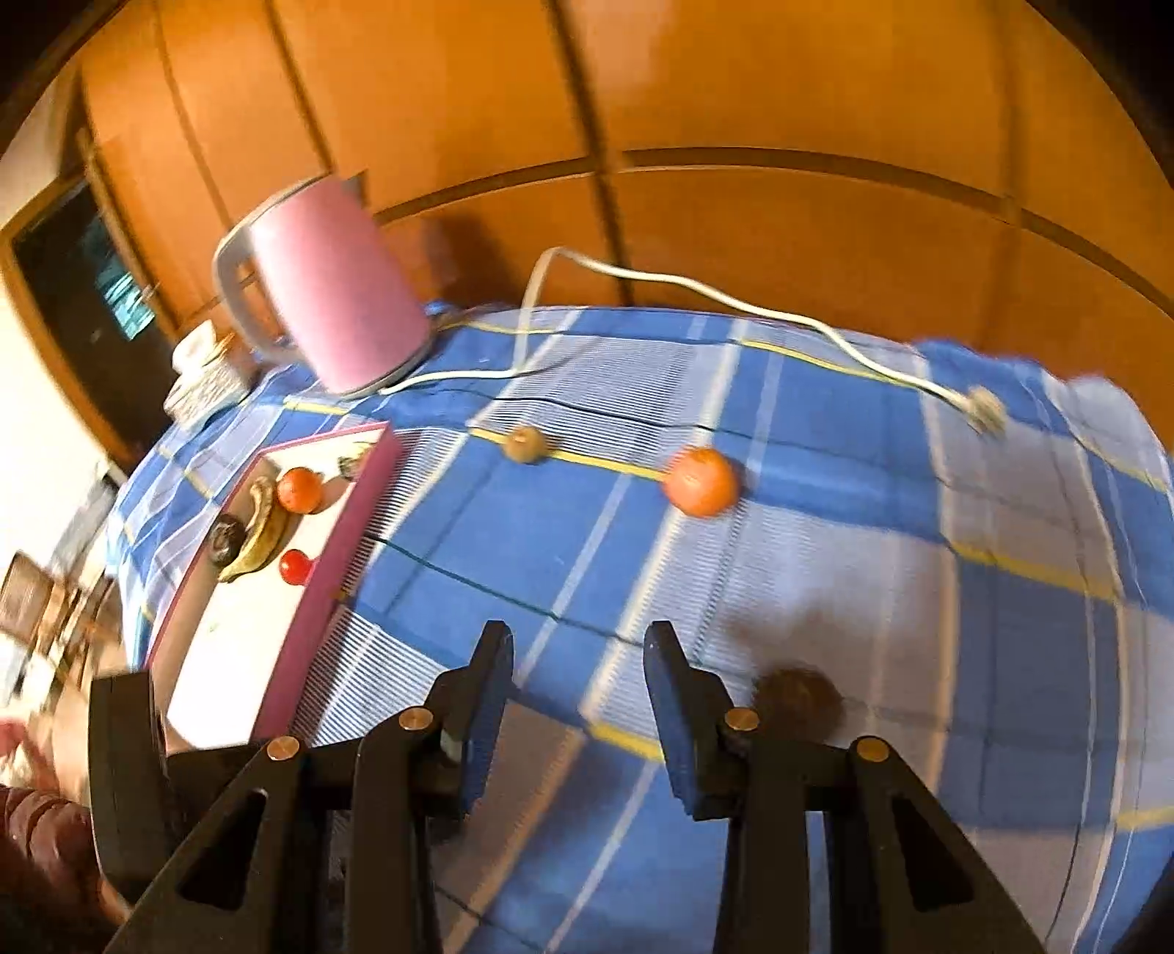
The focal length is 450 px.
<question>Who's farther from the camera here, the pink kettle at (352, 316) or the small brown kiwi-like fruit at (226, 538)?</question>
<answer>the pink kettle</answer>
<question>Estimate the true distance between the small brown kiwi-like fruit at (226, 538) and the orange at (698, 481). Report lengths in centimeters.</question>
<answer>37.6 cm</answer>
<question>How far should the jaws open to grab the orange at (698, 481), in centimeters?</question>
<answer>4.3 cm</answer>
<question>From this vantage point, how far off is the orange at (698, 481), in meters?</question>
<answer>0.239 m</answer>
